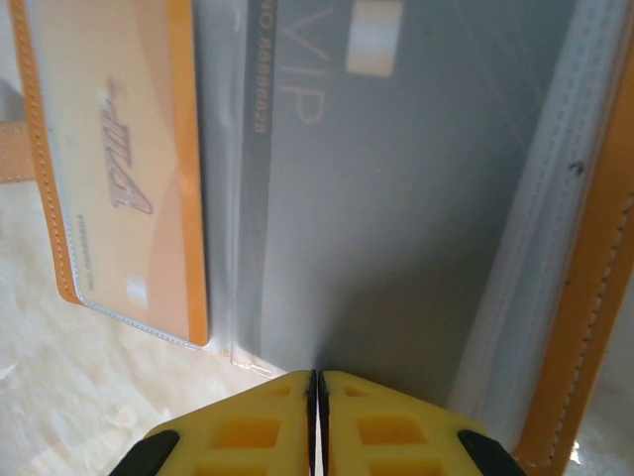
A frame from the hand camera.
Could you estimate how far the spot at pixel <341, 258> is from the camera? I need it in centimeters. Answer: 7.8 centimeters
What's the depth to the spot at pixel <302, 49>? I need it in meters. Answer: 0.069 meters
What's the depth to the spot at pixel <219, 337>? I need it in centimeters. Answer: 10.5 centimeters
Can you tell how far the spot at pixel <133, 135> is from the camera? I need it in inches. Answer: 3.6 inches
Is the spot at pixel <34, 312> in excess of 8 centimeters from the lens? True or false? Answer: true
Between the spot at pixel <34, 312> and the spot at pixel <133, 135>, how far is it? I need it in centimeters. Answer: 13.2 centimeters
